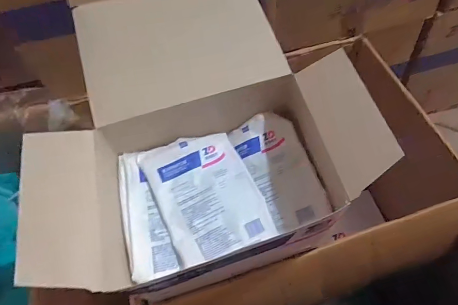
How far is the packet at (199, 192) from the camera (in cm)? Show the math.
Endpoints: (178, 139), (226, 254)
True size ≈ 16.6 cm
Size in pixels = √((226 − 178)² + (254 − 139)²) = 125 px
Focal length ≈ 330 px
Distance = focal length × true size ÷ size in pixels = 330 × 16.6 ÷ 125 = 43.8 cm
